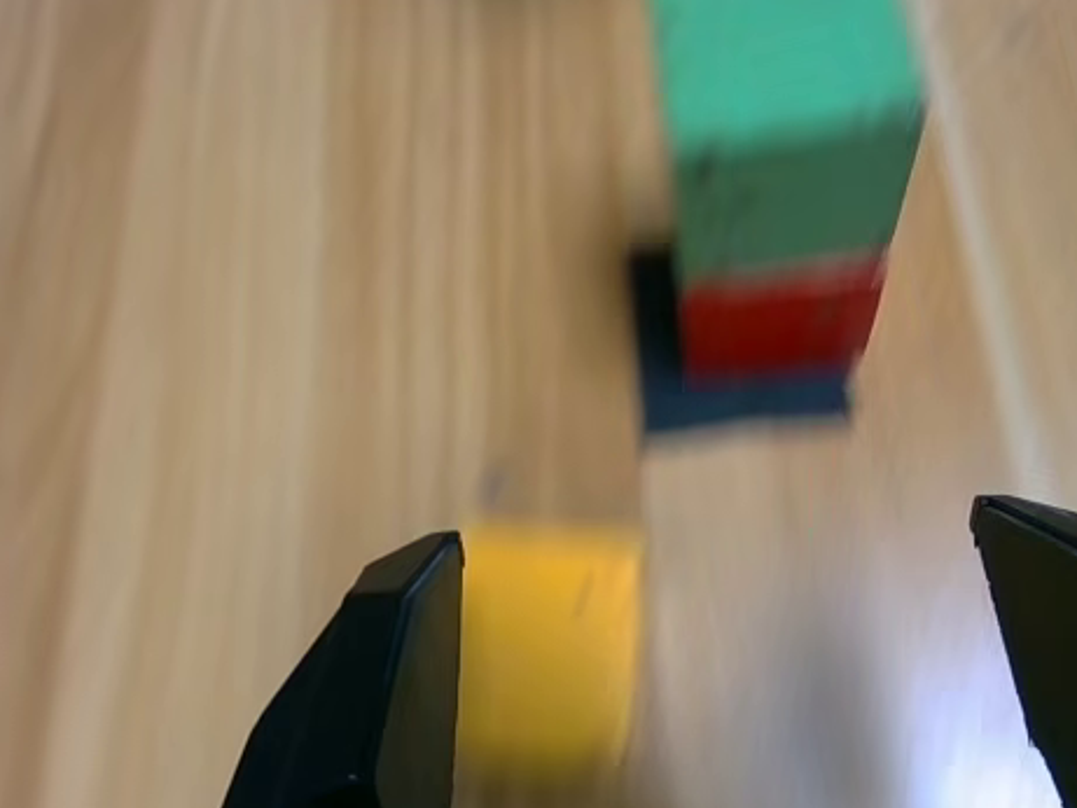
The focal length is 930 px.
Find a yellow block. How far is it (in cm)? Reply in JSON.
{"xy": [547, 591], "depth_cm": 17.0}
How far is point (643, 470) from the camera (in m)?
0.218
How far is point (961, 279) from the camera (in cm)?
22.6
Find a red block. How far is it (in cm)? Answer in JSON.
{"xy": [790, 318], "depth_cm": 19.9}
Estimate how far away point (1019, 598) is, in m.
0.112
